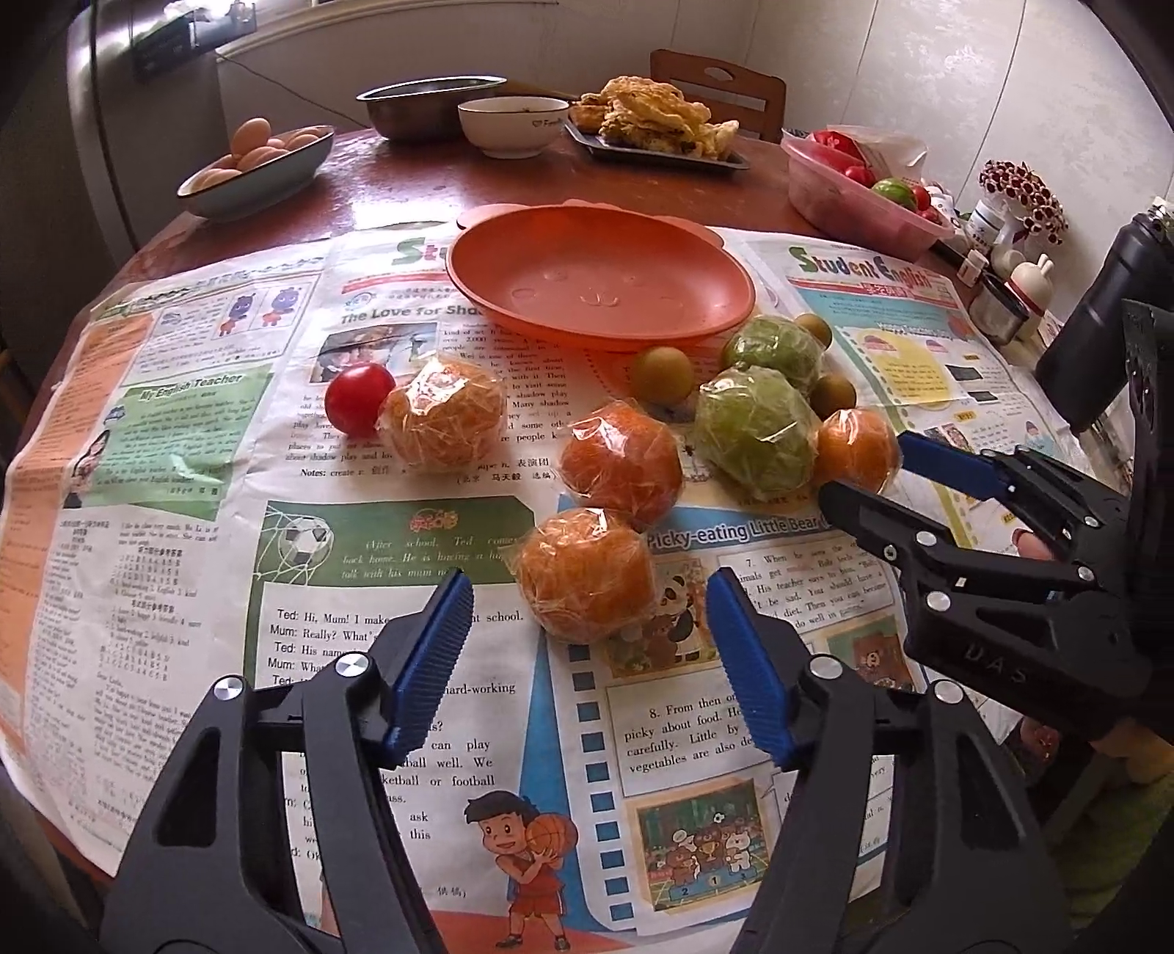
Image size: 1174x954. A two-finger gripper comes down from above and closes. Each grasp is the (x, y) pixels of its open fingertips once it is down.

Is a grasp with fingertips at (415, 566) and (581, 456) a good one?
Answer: No

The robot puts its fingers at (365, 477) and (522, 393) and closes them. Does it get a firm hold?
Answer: Yes

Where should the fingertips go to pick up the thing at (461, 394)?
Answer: [[354, 459], [537, 419]]

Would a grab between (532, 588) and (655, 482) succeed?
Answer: No

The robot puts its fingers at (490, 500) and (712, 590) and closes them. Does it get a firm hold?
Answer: Yes

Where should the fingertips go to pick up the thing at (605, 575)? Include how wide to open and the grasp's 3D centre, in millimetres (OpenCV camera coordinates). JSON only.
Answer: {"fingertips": [[516, 502], [682, 559]], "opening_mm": 57, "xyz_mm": [4, 20, 144]}

